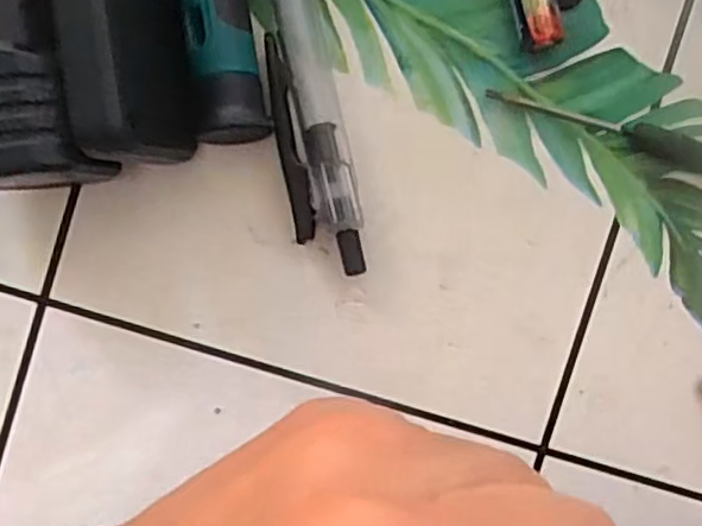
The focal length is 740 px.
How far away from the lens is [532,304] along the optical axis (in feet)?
0.561

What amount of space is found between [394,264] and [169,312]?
53mm

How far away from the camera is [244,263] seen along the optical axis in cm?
17.6

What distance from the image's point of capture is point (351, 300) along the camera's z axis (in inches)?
6.83

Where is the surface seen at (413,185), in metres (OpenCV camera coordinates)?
(0.015, -0.018, 0.172)

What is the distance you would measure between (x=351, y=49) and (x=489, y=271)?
0.197 feet

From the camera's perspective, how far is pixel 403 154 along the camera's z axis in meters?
0.172

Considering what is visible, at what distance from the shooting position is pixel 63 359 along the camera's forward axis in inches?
7.04

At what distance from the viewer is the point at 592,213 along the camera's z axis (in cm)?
16.9

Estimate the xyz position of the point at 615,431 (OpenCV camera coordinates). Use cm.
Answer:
(6.4, 4.1, 17.1)

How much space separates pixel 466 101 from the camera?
6.71 inches

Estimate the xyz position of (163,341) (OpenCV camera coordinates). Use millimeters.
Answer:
(-43, 18, 178)

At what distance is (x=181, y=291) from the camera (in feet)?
0.581

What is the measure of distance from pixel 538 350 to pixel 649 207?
0.043 m

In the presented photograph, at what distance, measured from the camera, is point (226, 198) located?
176mm

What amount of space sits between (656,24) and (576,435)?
9.8 cm
